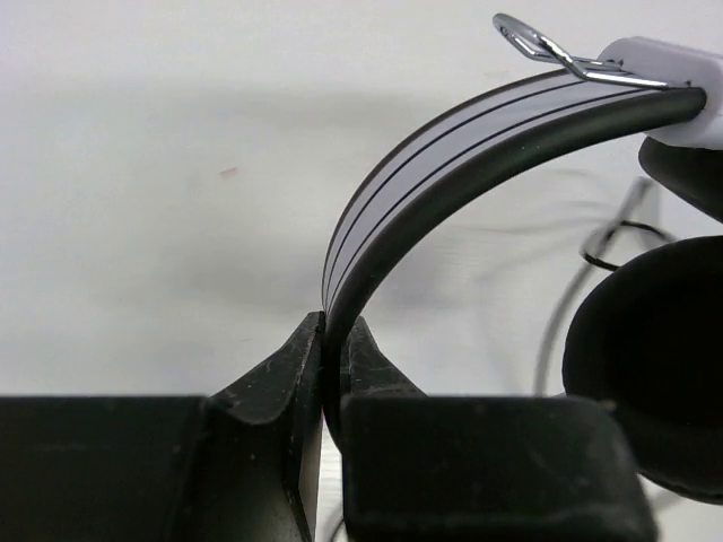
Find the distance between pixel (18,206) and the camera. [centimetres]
Somewhere near 32.6 cm.

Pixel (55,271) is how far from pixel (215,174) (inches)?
Roughly 5.4 in.

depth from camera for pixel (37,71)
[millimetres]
Maybe 338 mm.

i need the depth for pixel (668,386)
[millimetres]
153 mm or so.

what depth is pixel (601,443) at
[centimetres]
Estimated at 3.2 cm.

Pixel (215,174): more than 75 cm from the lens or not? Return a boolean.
false

